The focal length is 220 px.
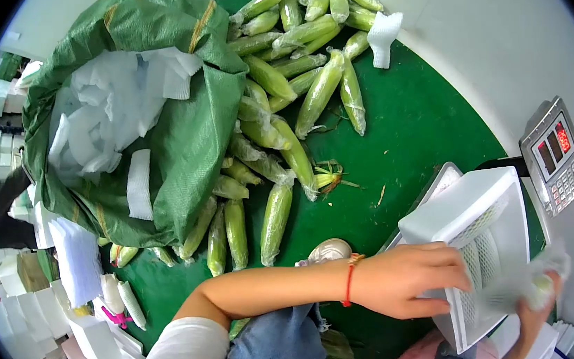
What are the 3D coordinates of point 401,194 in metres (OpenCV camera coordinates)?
(0.314, 0.037, 0.531)

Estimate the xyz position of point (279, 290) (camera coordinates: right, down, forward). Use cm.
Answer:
(-0.8, 12.0, 21.1)

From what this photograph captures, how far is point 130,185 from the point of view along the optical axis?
1.554 feet

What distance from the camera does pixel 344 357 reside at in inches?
14.92

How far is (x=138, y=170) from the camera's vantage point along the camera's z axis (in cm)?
49.7

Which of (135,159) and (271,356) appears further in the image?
(135,159)

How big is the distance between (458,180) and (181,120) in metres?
0.714

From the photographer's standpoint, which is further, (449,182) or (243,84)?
(449,182)

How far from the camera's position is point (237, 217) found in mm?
547

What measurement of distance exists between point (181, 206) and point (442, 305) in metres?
0.464

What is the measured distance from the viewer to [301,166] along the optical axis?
0.525 m

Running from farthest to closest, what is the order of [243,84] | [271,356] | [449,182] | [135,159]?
[135,159], [449,182], [243,84], [271,356]

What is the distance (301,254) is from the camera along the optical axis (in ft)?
1.835

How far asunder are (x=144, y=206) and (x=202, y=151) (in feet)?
0.876

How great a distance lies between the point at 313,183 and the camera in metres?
0.536

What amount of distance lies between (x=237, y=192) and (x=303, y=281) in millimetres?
338

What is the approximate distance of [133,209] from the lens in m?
0.461

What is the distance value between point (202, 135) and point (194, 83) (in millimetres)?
179

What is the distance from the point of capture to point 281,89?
1.560 feet

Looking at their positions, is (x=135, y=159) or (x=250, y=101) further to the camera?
(x=135, y=159)

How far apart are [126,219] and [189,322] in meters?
0.405

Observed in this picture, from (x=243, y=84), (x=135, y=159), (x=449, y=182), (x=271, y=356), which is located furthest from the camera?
(x=135, y=159)

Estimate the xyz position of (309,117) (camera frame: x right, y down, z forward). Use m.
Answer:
(0.058, -0.159, 0.535)
